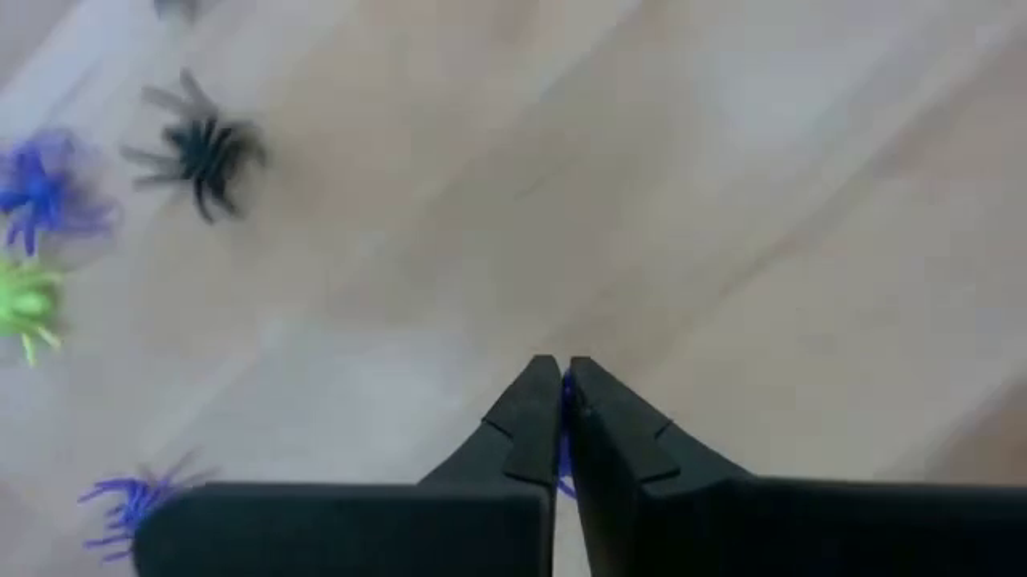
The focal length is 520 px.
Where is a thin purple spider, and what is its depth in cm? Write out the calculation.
Position in the image: (48, 205)
Edges: (31, 138), (62, 232)
Span in the image = sqrt((62 - 31)^2 + (232 - 138)^2) = 99 px
Physical span: about 2.3 cm
Distance from the camera = focal length * physical span / span in the image = 520 * 2.3 / 99 = 12.1 cm
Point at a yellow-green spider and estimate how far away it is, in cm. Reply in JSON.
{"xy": [29, 281], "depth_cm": 13.3}
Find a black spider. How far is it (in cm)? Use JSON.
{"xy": [215, 145], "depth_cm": 12.4}
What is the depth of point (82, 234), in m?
0.130
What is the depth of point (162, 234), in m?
0.130
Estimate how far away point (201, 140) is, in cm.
12.4
